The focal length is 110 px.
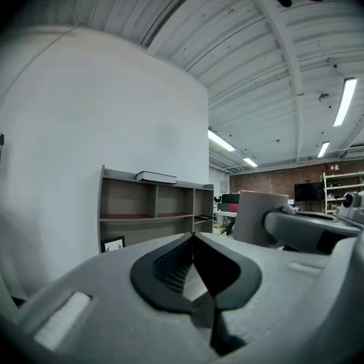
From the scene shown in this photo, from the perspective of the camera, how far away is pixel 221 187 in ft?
15.331

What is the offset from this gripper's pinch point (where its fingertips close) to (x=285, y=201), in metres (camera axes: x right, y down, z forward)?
(0.113, -0.026, -0.006)

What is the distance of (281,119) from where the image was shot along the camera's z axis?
62.54 inches

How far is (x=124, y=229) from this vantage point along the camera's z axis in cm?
62.9

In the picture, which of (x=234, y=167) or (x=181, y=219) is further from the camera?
(x=234, y=167)

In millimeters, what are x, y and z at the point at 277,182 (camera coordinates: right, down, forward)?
(4131, 27, 3654)

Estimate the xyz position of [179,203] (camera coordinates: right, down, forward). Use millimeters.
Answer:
(-23, 184, 902)

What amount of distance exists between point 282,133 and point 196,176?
2939 millimetres

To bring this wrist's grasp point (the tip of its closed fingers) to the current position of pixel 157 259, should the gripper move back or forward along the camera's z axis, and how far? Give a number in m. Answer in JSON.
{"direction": "back", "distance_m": 0.048}

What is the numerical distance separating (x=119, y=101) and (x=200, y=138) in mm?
842

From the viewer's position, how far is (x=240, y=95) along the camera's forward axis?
1378 millimetres

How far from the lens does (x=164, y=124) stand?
0.872 metres

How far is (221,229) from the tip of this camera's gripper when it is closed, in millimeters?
3674

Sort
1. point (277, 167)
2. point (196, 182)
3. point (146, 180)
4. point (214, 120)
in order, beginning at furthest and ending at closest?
point (277, 167)
point (214, 120)
point (196, 182)
point (146, 180)

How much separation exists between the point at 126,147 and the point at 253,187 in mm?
5254

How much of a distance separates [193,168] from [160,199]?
17.21 inches

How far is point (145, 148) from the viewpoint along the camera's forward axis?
76.4 cm

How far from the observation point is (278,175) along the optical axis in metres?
3.607

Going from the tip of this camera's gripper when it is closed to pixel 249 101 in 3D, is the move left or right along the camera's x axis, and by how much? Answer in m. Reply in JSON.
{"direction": "right", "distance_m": 1.181}

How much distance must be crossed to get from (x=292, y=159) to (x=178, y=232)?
201.44 inches

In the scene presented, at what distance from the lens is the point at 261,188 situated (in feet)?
13.488

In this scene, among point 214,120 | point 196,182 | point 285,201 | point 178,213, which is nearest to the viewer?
point 285,201

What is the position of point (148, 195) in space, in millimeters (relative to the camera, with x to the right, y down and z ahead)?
(-234, 93, 750)

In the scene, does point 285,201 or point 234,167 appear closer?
point 285,201

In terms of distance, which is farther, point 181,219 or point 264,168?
point 264,168

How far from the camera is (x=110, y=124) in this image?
61.9 centimetres

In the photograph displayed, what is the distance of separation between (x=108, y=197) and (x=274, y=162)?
535.0 centimetres
